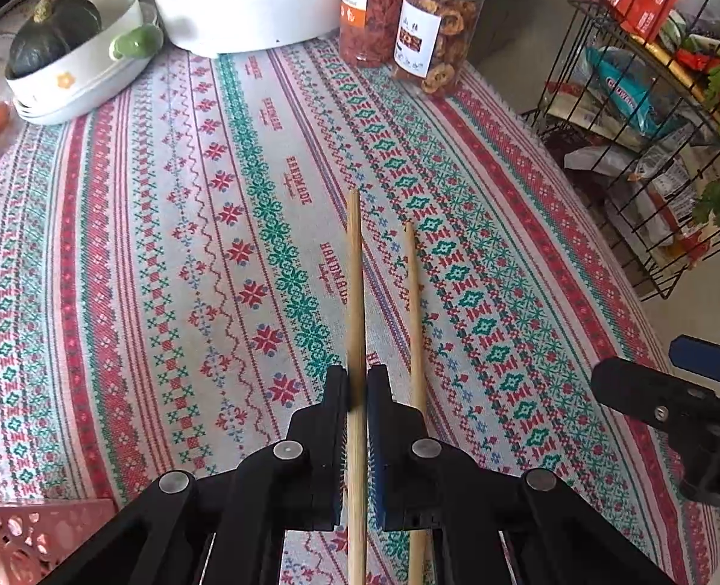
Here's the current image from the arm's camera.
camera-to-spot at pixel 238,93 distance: 10.5 in
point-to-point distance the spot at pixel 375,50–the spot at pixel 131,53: 8.3 in
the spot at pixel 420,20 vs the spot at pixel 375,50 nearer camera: The spot at pixel 420,20
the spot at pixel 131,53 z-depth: 8.3 in
